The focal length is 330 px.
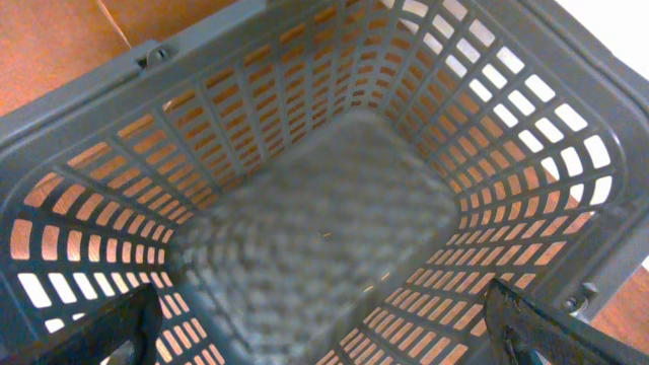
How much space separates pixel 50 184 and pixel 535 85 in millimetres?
388

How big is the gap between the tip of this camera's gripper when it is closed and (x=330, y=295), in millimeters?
341

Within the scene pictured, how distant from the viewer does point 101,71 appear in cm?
20.6

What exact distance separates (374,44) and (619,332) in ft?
1.74

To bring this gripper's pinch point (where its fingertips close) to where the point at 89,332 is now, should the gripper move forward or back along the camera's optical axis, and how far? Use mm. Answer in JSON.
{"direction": "back", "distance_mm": 28}

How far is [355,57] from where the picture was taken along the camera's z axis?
0.37 meters

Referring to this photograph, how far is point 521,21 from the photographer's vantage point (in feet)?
0.85

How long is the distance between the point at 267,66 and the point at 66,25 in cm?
22.0

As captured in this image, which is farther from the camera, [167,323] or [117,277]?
[167,323]

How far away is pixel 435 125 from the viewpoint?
1.329 ft

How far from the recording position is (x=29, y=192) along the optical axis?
216 millimetres

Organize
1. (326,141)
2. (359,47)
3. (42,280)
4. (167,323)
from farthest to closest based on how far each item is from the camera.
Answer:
(326,141) > (359,47) > (167,323) > (42,280)

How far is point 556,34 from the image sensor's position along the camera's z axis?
24.9cm

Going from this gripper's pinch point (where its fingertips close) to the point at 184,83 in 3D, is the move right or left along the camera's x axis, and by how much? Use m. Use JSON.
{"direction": "left", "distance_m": 0.103}

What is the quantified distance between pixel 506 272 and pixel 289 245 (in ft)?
0.84

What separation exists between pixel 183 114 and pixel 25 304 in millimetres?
161

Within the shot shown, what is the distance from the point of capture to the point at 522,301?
0.08m

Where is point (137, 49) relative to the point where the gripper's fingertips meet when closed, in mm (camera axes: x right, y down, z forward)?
(-121, -121, 116)

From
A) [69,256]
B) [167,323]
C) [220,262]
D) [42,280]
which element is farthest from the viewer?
[220,262]

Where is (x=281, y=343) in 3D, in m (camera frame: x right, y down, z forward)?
(-0.054, 0.194, 0.398)

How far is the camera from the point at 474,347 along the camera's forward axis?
20.9 cm

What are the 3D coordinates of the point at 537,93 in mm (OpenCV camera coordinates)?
(183, -77, 282)

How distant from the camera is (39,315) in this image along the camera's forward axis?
203 millimetres

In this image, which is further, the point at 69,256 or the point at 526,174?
the point at 526,174

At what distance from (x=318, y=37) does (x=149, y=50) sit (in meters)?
0.15

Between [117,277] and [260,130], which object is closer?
[117,277]

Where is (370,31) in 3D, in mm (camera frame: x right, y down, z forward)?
(47, -159, 345)
